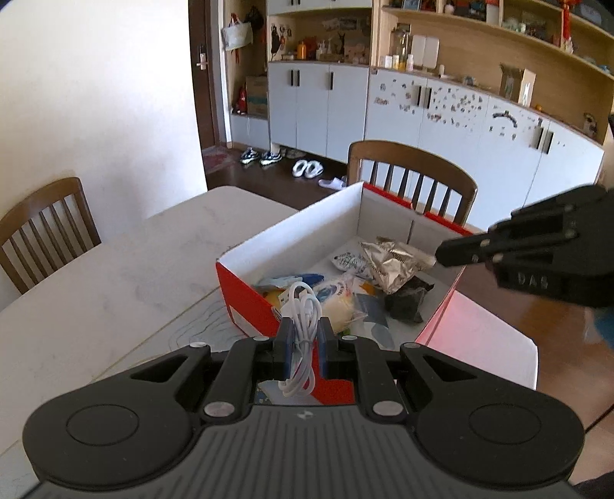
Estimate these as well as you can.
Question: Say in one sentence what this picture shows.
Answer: A black robot gripper points toward an open box of assorted packets on a table, with a bundle of white cable in front of the box.

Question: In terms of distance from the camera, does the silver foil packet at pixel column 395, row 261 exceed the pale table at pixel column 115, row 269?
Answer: no

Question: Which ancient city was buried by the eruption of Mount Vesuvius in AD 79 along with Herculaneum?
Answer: Pompeii was buried by the eruption along with Herculaneum.

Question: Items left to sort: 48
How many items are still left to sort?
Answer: 48 items

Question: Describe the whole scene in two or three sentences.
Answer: A pale table with wooden chairs around it holds an open box of mixed packets and wrappers, and a black gripper reaches in from the bottom of the view. Another black robotic arm comes in from the right. Behind the table are white cupboards, open shelves, a dark door and some shoes on the floor.

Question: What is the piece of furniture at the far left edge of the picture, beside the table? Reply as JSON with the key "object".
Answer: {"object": "wooden chair"}

